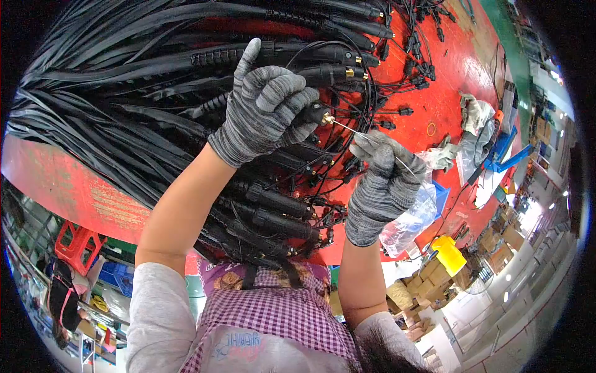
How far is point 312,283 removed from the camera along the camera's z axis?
0.426 m

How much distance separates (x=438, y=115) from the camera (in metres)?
0.376

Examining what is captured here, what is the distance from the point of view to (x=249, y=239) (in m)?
0.306

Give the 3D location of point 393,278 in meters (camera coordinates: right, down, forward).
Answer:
(0.791, 0.692, 1.230)

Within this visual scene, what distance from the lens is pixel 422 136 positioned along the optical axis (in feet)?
1.314

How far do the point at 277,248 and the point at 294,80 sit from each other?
0.881 feet

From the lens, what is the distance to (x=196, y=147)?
0.257 meters

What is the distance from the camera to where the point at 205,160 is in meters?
0.217

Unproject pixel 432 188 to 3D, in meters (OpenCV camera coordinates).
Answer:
(0.340, -0.003, 0.375)

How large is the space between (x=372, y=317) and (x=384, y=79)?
1.437 ft

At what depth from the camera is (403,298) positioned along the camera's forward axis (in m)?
2.283

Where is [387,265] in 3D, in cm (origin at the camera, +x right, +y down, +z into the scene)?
(70.1, 56.0, 121.2)

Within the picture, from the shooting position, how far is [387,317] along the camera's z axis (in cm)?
23.5

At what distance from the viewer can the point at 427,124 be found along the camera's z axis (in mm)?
383
